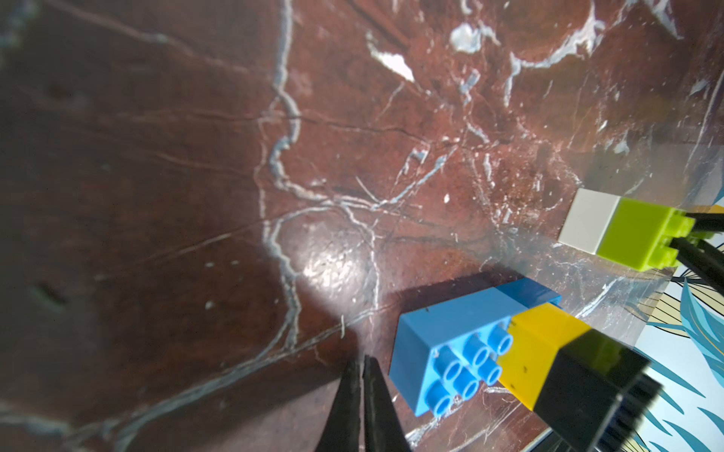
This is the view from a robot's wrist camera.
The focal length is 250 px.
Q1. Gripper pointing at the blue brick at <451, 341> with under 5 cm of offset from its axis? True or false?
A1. True

